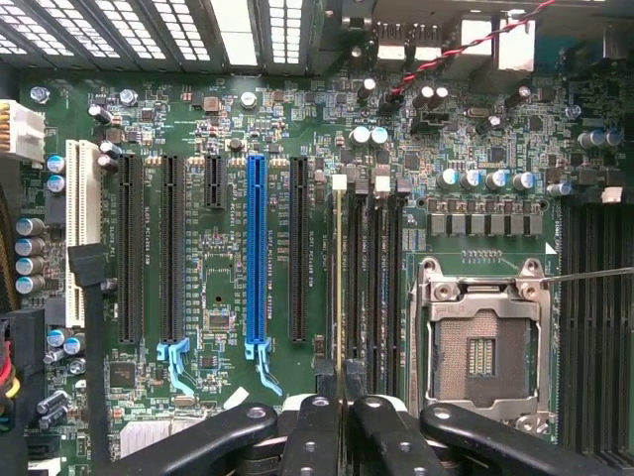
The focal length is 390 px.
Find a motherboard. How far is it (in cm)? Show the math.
Pixel: (293, 225)
Endpoints: (26, 273), (561, 270)
Size in the image = sqrt((561 - 26)^2 + (273 - 270)^2) = 535 px
Physical size: about 26.8 cm
Depth = focal length * physical size / size in the image = 390 * 26.8 / 535 = 19.5 cm
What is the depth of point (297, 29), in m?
0.152
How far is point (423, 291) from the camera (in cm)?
19.9
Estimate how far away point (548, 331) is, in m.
0.204
